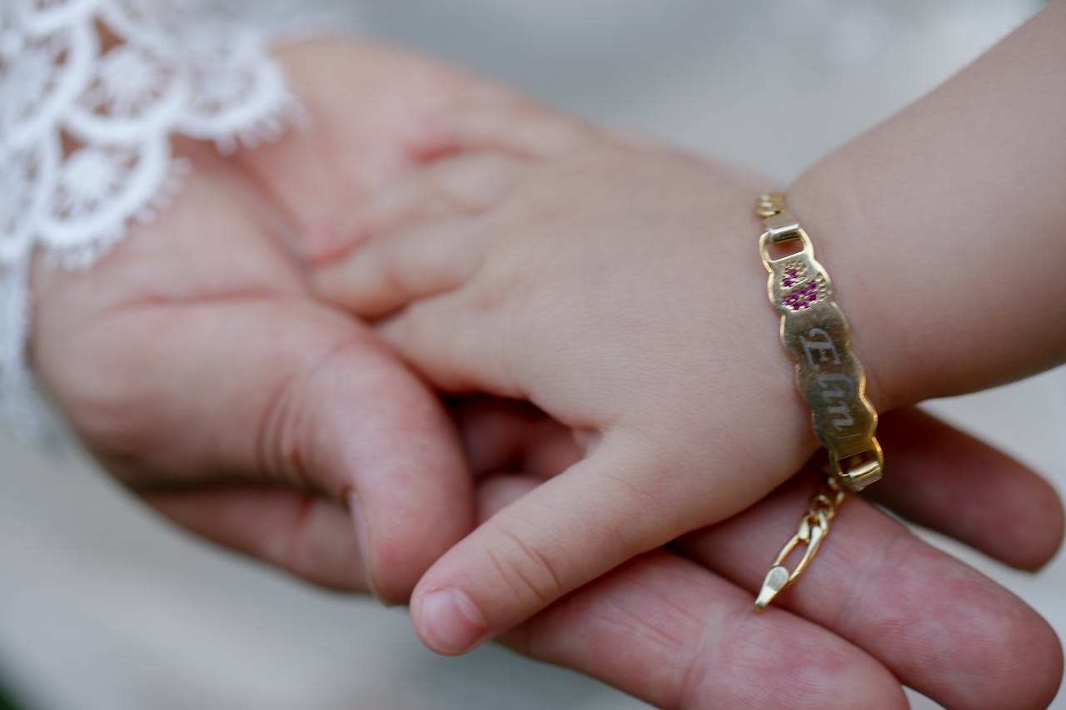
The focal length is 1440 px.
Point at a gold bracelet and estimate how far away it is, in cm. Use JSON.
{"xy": [815, 380], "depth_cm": 17.9}
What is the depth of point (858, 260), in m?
0.18
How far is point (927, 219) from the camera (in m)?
0.18
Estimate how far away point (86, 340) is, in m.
0.23
